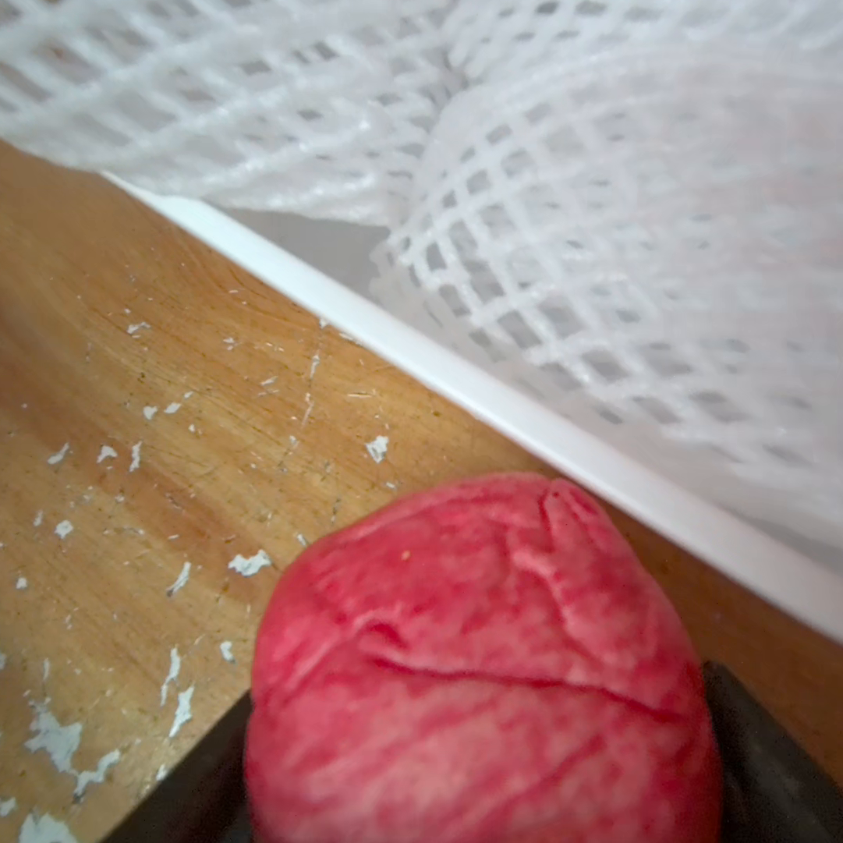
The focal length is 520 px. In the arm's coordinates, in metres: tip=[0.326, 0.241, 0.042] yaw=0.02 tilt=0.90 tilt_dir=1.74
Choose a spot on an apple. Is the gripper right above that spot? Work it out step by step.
Apple: pixel (476, 667)
Going straight down, the gripper lands at: (499, 693)
Offset right in the image: about 0.003 m
Offset up in the image: about 0.005 m
Image right, in the arm's axes = (cos(yaw), sin(yaw)) = (cos(0.02), sin(0.02)) = (1.000, 0.020)
Image up, in the arm's axes = (-sin(yaw), cos(yaw)) = (-0.020, 1.000)
Move = offset right * image right + offset up * image up = 0.003 * (1.000, 0.020) + 0.005 * (-0.020, 1.000) = (0.003, 0.005) m
New position = tip + move = (0.326, 0.241) + (0.003, 0.005) = (0.329, 0.246) m
Distance to move = sqrt(0.003^2 + 0.005^2) = 0.006 m
Lined up (within 0.02 m)? 0.006 < 0.02, so yes
